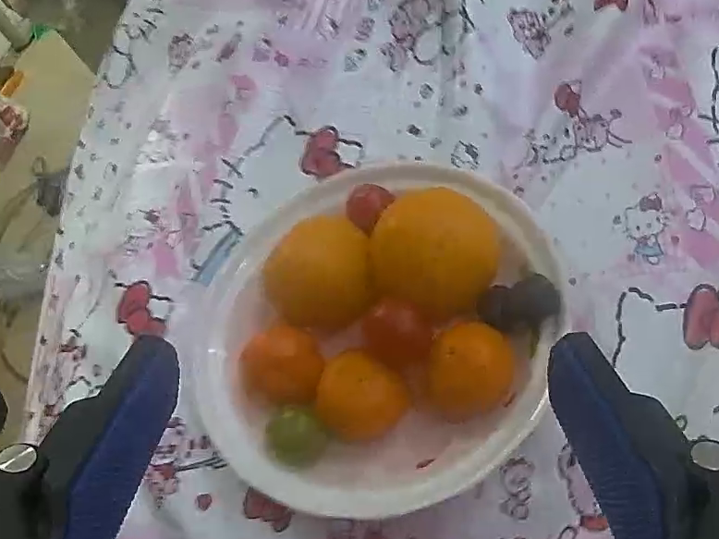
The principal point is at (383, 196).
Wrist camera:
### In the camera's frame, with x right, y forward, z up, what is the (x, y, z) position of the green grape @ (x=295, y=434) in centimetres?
(-3.2, 25.0, -11.3)

